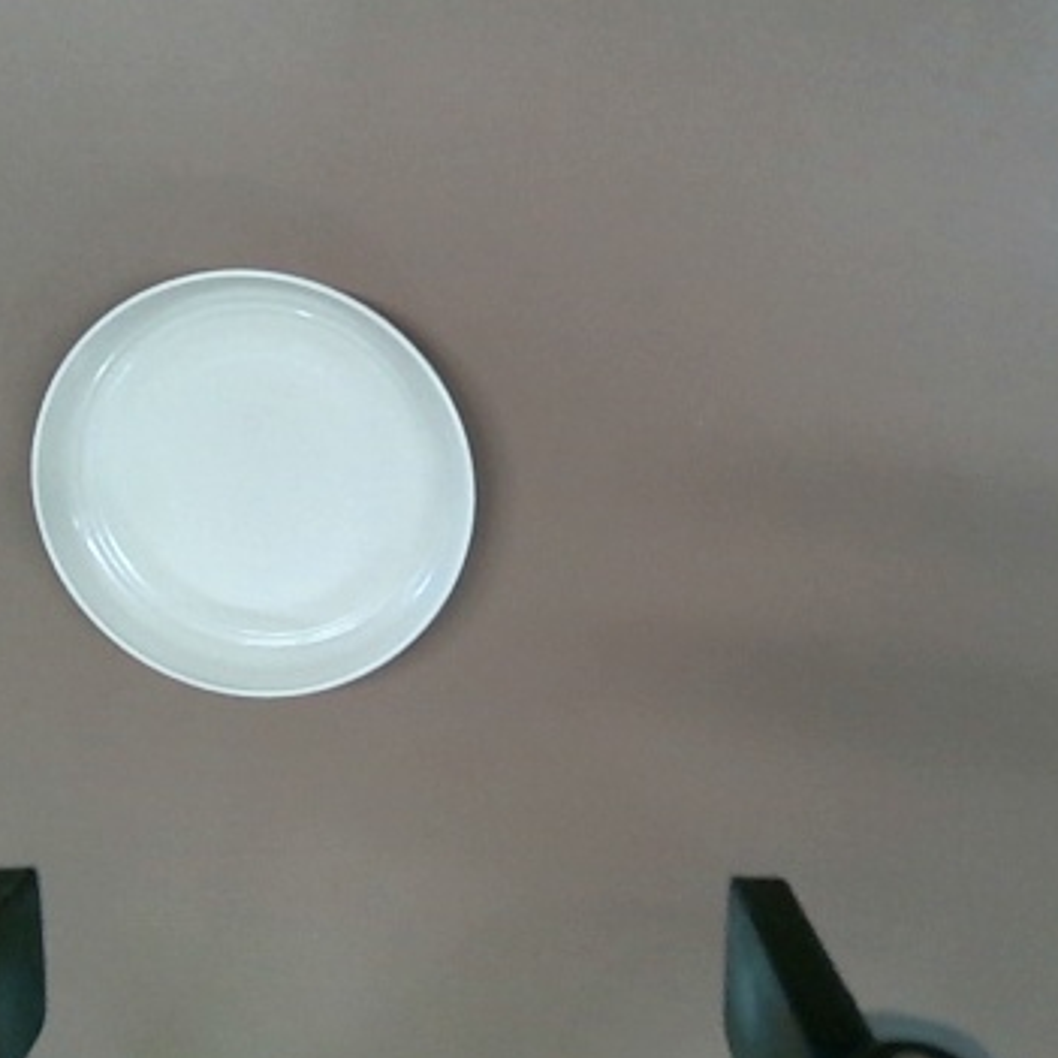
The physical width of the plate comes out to 0.198 m.
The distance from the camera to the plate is 0.535 m.
